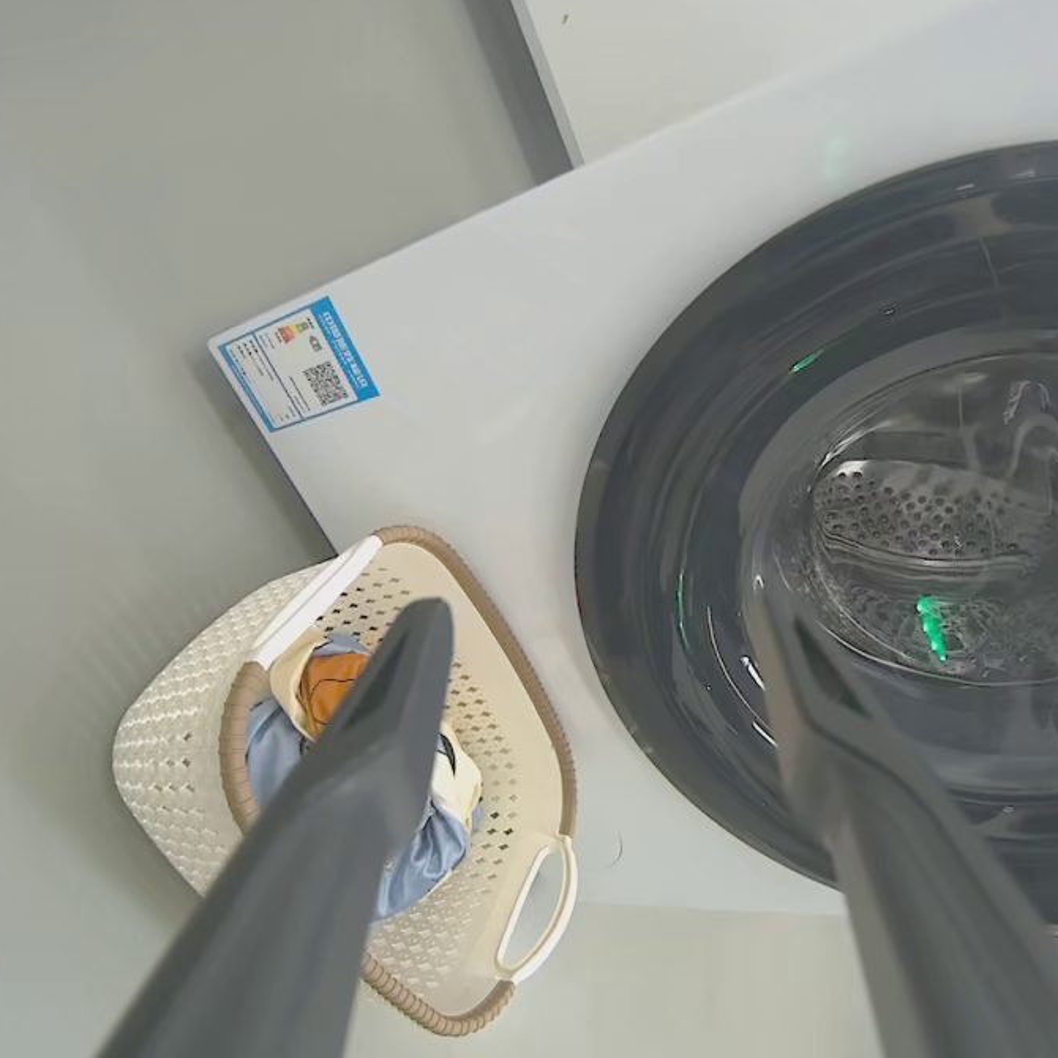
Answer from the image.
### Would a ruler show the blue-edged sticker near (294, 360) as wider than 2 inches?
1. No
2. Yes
2

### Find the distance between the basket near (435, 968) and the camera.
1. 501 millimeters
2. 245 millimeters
1

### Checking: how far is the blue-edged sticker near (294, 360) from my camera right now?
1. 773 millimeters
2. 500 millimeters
2

